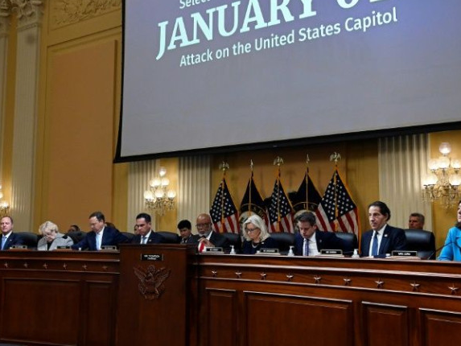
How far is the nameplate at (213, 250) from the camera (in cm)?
525.4
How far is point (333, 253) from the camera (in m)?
4.367
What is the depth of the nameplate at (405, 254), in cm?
393.1
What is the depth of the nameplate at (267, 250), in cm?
471.9
